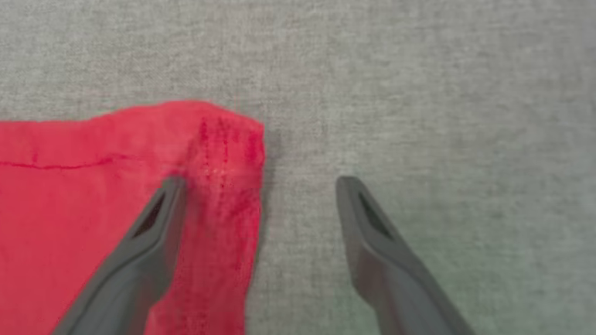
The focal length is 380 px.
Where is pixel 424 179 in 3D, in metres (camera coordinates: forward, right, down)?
(0.113, 0.036, 0.003)

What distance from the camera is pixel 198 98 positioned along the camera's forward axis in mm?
126

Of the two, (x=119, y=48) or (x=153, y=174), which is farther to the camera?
(x=119, y=48)

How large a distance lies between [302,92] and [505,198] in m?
0.066

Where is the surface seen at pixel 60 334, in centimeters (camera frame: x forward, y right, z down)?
(5.9, -4.0, 2.8)

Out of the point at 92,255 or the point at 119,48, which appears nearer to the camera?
the point at 92,255

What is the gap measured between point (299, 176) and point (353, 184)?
0.067ft

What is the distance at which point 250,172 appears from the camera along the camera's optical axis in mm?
116

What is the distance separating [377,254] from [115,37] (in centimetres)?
12.5

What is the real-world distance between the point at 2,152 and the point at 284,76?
0.107m

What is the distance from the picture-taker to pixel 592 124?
113 mm

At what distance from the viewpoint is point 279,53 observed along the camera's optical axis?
128 millimetres

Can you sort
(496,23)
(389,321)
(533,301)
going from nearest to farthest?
(389,321), (533,301), (496,23)

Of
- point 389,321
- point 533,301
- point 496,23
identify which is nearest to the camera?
point 389,321

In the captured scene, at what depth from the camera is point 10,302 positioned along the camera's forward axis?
0.115m

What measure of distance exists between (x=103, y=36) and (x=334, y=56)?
0.090 m

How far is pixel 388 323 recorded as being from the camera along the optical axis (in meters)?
0.075

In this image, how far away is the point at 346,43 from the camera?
0.415 feet

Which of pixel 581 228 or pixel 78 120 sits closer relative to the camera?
pixel 581 228

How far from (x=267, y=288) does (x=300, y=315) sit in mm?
12

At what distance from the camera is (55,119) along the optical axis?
0.131m

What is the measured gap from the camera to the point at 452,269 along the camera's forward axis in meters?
0.106

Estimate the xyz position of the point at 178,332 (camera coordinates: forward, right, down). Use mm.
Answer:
(108, -35, 49)
